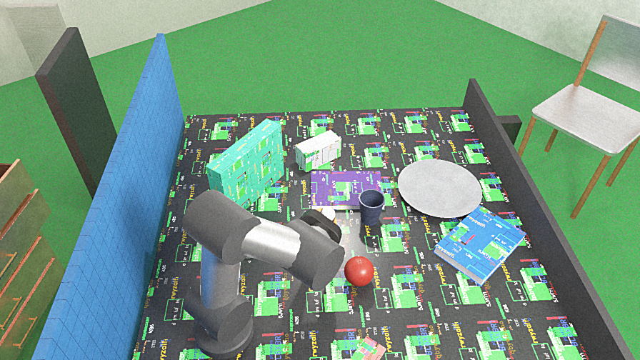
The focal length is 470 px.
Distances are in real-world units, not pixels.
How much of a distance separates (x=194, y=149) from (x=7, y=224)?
834 mm

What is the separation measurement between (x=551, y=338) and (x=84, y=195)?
232.3 cm

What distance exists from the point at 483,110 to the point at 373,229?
60.8cm

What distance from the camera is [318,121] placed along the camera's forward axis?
5.591 feet

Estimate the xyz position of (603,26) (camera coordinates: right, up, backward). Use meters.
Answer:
(1.372, 0.744, -2.275)

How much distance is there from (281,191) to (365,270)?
41.2cm

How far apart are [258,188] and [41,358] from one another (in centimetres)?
75.8

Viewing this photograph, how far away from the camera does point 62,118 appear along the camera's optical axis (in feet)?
6.618

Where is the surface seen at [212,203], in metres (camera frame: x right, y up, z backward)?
(-0.201, -0.045, -0.879)

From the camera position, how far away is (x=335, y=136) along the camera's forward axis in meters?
1.526

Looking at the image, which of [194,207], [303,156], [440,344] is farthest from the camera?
[303,156]

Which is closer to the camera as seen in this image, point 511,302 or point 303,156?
point 511,302

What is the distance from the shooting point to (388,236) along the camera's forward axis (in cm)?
131.9

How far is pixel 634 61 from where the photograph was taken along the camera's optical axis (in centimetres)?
224.9

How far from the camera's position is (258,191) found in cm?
140.4

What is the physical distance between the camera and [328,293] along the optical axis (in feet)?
3.889

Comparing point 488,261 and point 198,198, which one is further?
point 488,261

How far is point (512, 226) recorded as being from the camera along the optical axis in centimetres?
131.7

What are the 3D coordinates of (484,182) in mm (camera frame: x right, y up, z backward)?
(518, -8, -1481)

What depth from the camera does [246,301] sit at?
1005 mm

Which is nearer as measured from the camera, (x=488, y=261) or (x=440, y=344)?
(x=440, y=344)

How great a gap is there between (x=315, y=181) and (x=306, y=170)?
0.225 feet

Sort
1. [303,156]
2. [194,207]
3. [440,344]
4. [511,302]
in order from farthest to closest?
[303,156] → [511,302] → [440,344] → [194,207]
